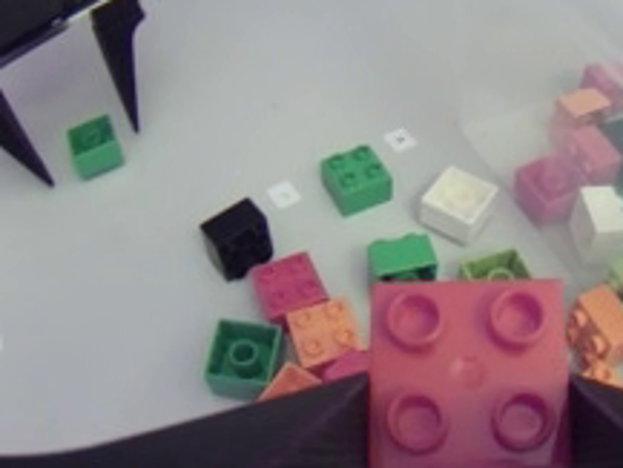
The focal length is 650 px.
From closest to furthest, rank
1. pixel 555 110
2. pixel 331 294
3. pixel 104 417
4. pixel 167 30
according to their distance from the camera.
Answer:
pixel 555 110 < pixel 104 417 < pixel 331 294 < pixel 167 30

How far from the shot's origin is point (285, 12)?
52.5 centimetres

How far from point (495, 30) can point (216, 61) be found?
244mm

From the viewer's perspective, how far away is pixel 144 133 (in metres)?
0.441

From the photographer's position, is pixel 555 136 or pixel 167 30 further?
pixel 167 30

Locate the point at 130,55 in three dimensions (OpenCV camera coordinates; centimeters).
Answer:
(-11.9, -10.9, 39.5)

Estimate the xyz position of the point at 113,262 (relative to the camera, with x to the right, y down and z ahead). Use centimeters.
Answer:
(-11.7, 1.7, 37.1)

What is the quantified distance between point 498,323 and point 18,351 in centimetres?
31.8

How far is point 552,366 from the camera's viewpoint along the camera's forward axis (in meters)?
0.089

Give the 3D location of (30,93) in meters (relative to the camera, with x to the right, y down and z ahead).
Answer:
(-0.233, -0.108, 0.488)

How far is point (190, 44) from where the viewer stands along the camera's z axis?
1.660ft

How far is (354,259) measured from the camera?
0.357 meters

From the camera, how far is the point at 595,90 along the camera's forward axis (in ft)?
0.794

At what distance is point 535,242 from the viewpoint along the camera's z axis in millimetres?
351

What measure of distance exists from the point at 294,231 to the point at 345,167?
1.84 inches

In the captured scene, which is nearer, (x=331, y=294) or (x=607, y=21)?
(x=607, y=21)

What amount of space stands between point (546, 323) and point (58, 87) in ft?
1.582

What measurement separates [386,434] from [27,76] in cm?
50.9

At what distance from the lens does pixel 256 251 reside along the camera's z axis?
1.141 feet

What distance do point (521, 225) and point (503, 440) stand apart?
11.48 inches

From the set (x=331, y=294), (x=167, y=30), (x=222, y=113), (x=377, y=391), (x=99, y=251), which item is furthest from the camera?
(x=167, y=30)

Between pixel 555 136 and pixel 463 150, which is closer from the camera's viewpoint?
pixel 555 136

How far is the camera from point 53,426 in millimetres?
308
